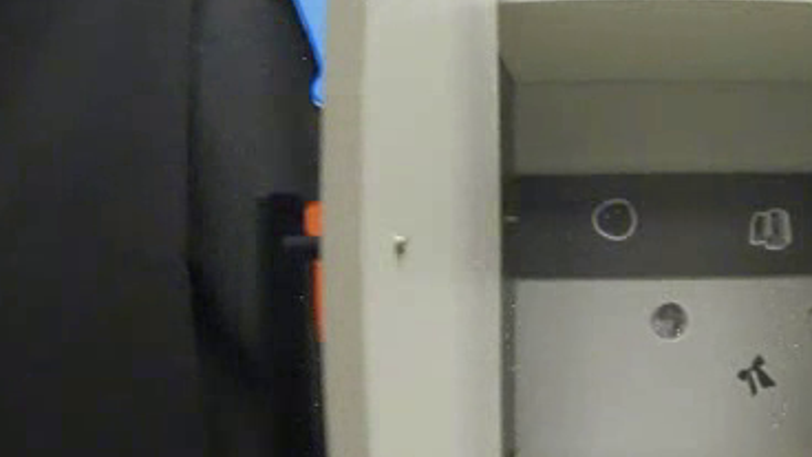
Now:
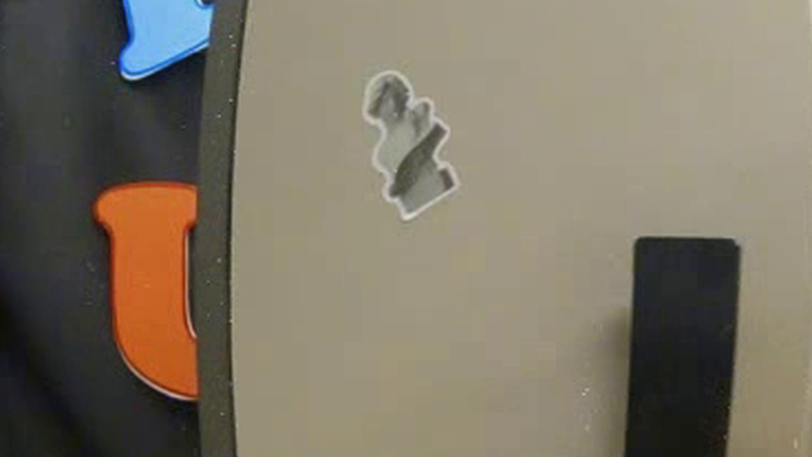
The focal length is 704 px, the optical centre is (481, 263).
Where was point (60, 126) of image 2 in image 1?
[262, 151]
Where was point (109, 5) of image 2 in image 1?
[295, 41]
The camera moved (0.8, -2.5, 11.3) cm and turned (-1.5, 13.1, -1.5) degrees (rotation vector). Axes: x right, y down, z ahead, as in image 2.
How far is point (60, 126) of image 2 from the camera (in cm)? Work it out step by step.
Same point in image 1: (262, 151)
Lens distortion: too large to triangulate
Depth by eye ~ 79.9 cm
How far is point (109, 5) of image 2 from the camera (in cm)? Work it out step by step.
Same point in image 1: (295, 41)
Lens distortion: too large to triangulate
Depth by eye ~ 81.8 cm
